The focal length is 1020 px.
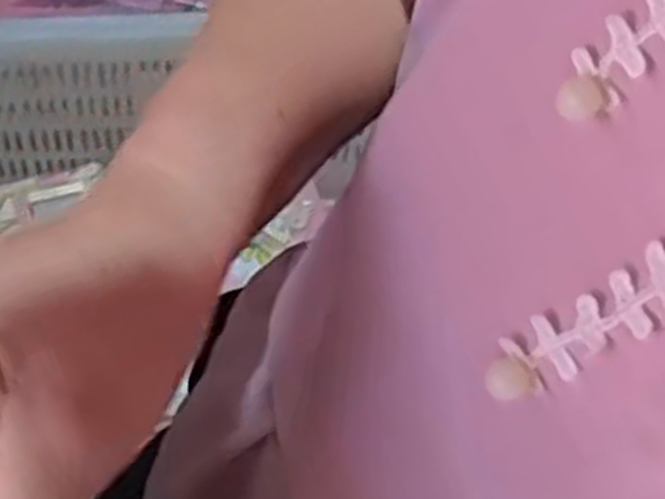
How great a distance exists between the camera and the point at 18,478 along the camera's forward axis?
0.210 m

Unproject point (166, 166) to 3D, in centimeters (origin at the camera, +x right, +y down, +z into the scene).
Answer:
(-4.2, -2.1, 25.8)

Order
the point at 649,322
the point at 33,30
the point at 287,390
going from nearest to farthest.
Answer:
1. the point at 649,322
2. the point at 287,390
3. the point at 33,30

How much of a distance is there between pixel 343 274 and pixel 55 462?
0.119 meters

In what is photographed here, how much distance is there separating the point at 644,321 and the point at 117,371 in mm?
111

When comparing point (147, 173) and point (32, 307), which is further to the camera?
point (147, 173)

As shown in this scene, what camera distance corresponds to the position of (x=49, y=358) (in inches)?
8.53

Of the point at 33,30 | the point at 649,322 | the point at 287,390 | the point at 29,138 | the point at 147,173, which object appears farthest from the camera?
the point at 29,138

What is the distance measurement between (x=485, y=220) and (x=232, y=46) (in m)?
0.113

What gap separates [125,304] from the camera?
0.742ft

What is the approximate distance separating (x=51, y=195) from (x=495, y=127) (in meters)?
0.908

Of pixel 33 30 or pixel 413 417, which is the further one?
pixel 33 30

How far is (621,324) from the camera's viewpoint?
0.704 feet

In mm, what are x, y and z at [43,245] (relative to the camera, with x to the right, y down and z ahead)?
(-67, -1, 233)

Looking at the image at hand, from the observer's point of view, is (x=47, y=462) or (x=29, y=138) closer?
(x=47, y=462)

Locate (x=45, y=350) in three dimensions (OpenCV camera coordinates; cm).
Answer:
(-6.2, 2.2, 21.7)

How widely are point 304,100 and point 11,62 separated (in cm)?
75.7

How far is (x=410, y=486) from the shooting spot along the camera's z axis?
271mm

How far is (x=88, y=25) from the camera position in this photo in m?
0.985

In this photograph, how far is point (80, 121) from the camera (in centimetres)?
109.7

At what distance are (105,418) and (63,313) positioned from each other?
0.080 feet

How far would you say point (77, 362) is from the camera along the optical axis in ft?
0.718

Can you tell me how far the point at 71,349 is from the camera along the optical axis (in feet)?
0.717
